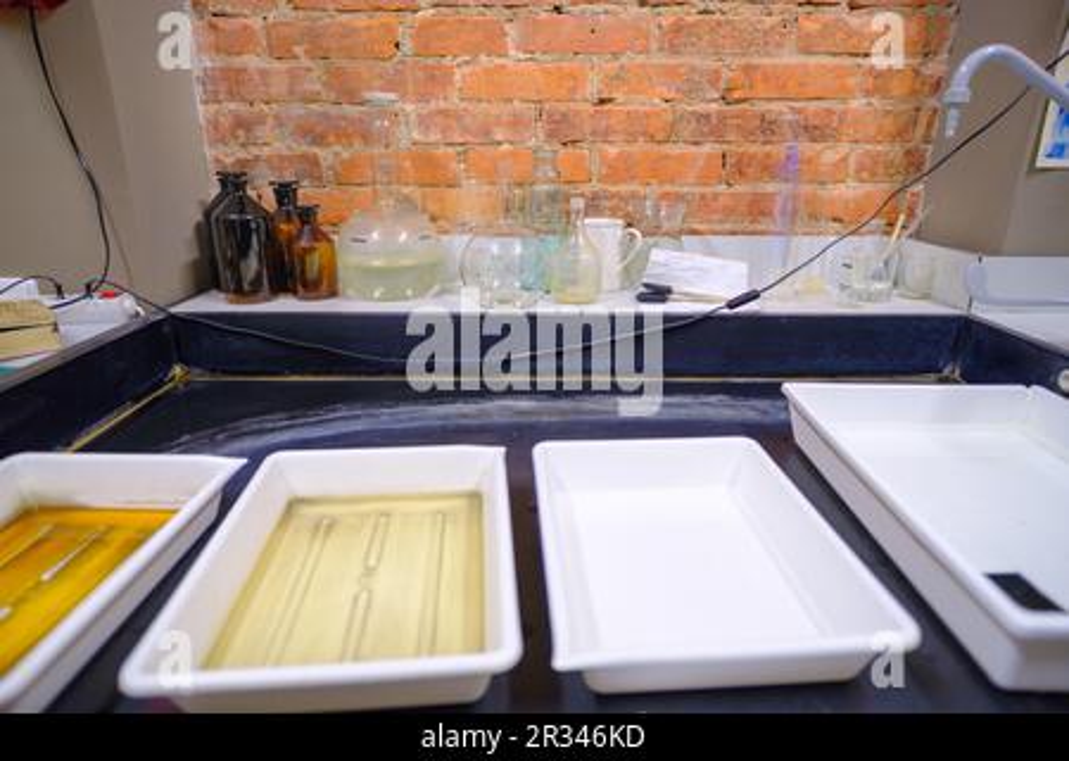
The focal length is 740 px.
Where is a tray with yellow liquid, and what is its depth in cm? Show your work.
Position in the image: (348, 586)
Endpoints: (124, 667), (509, 529)
Span in pixels = √((509 − 124)² + (667 − 529)²) = 409 px
Physical span ≈ 36.5 cm
Distance = focal length × physical span / span in pixels = 740 × 36.5 / 409 = 66.0 cm
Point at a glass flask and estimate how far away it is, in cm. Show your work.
Position in the image: (388, 229)
Endpoints: (381, 93), (393, 300)
Span in pixels = √((393 − 381)² + (300 − 93)²) = 207 px
Physical span ≈ 35.1 cm
Distance = focal length × physical span / span in pixels = 740 × 35.1 / 207 = 125.5 cm
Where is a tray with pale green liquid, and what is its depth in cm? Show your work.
Position in the image: (362, 583)
Endpoints: (212, 648), (481, 548)
Span in pixels = √((481 − 212)² + (648 − 548)²) = 287 px
Physical span ≈ 26.2 cm
Distance = focal length × physical span / span in pixels = 740 × 26.2 / 287 = 67.6 cm
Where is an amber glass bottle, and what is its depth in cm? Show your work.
Position in the image: (286, 224)
Endpoints: (286, 181), (288, 288)
Span in pixels = √((288 − 286)² + (288 − 181)²) = 107 px
Physical span ≈ 17.8 cm
Distance = focal length × physical span / span in pixels = 740 × 17.8 / 107 = 123.1 cm
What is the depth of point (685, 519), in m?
0.794
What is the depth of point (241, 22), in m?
1.260
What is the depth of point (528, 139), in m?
1.320
